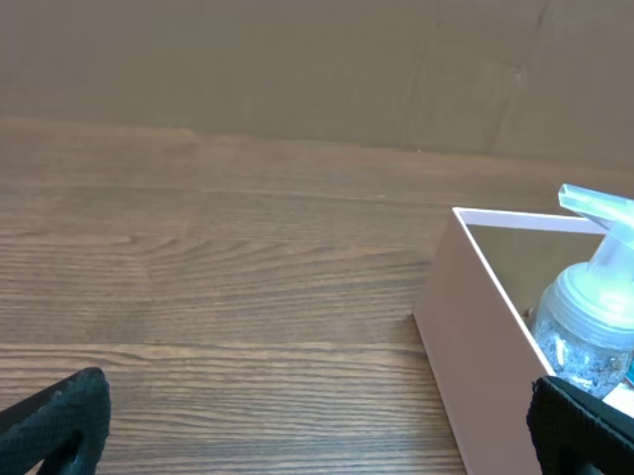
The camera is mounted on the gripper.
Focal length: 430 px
The surface at (451,168) — depth (cm)? about 60 cm
Depth ordering question: the surface at (540,272) in front of the surface at (477,136) relative to the camera? yes
What's the z-distance of the surface at (152,38) from the camera (cm)? about 52 cm
How far off is the surface at (279,424) from whoever took this picture (cm)? about 26 cm
Give me the depth of the surface at (485,127). Use cm. about 63 cm
how far away is the surface at (358,34) from the camera in this shot
Use cm. about 54 cm
How far is the surface at (279,424) located from the surface at (152,38) (cm)? about 47 cm
